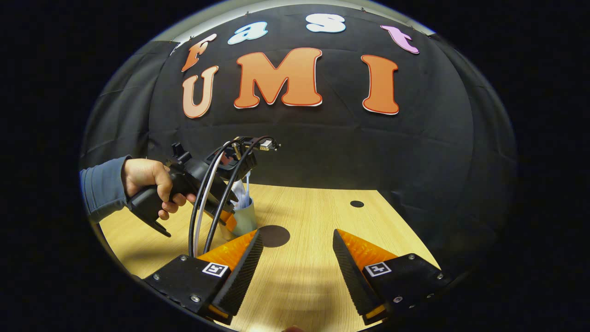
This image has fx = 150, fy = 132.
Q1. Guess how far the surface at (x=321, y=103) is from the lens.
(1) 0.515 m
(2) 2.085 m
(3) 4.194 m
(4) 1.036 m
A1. 1

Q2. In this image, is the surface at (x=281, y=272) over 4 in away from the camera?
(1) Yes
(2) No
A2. 1

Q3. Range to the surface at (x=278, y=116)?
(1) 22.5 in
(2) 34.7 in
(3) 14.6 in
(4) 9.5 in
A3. 1

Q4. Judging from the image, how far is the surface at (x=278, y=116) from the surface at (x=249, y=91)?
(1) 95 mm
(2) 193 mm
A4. 2

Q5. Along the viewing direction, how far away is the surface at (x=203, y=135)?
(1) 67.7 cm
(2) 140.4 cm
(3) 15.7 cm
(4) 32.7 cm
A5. 1

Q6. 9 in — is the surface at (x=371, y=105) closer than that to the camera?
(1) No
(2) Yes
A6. 1

